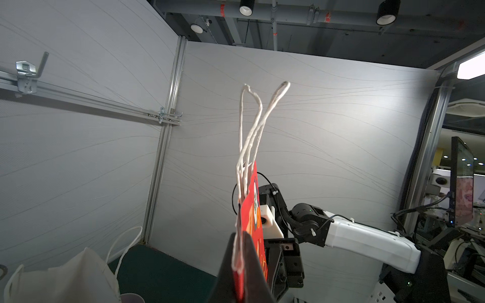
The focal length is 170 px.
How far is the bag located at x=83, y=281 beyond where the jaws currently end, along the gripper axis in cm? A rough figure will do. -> Something like 13 cm.
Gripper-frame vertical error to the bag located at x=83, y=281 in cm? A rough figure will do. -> Go 29 cm down.
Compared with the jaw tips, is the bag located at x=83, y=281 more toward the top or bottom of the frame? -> The bag located at x=83, y=281 is nearer the bottom of the frame than the jaw tips.
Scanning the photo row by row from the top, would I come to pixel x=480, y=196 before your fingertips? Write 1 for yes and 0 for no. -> 1.
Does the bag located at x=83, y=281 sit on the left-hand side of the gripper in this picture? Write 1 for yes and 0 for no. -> 1
